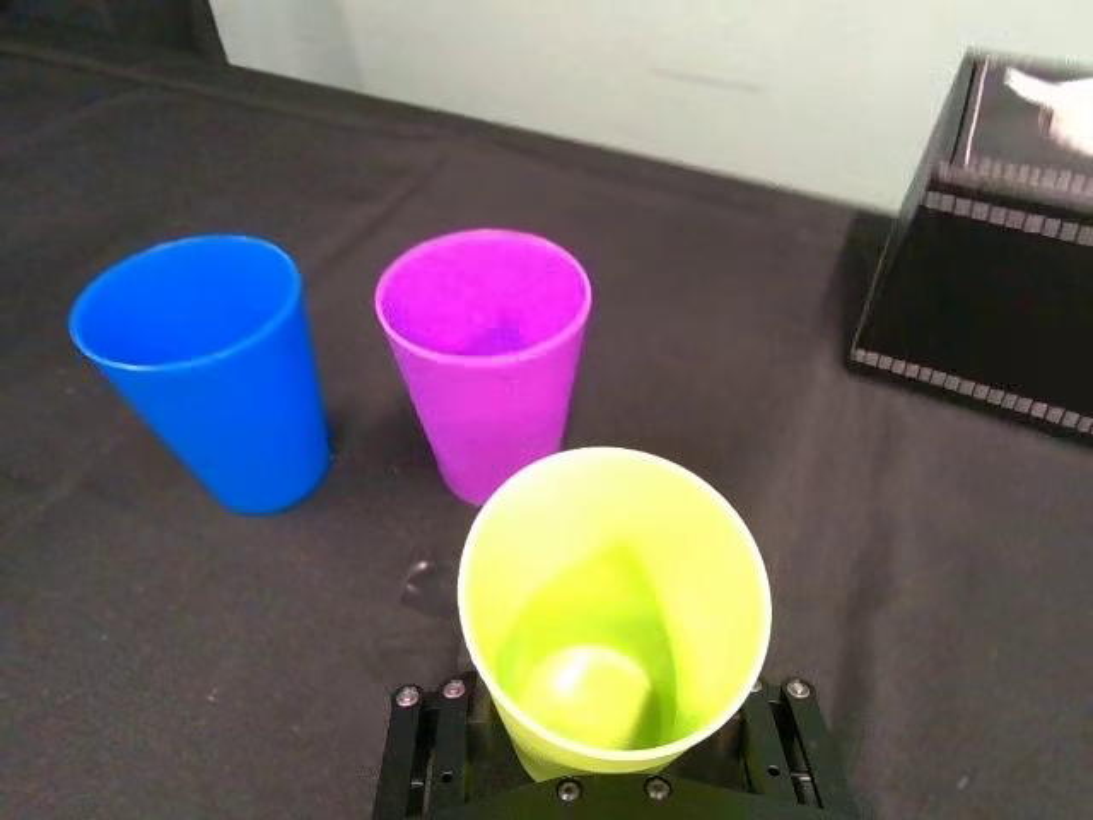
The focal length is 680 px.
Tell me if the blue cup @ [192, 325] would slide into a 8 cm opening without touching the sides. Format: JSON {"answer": true}
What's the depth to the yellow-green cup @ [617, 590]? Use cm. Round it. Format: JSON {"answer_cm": 17}
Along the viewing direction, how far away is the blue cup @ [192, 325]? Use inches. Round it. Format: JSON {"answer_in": 9}
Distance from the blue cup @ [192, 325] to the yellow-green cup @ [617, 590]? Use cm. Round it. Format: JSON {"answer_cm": 17}
